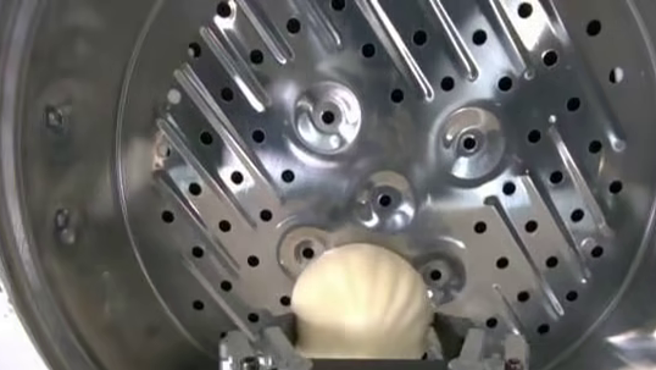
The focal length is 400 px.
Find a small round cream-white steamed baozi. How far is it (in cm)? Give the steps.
Pixel: (361, 303)
Endpoints: (295, 301), (429, 301)
Span in the image = 429 - 295 = 134 px
Real span: about 7.7 cm
Depth = focal length * real span / span in the image = 400 * 7.7 / 134 = 23.0 cm
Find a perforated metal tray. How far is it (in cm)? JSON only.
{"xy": [467, 208], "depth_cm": 21.2}
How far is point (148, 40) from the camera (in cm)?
18.8
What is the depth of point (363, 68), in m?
0.193
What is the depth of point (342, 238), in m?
0.218
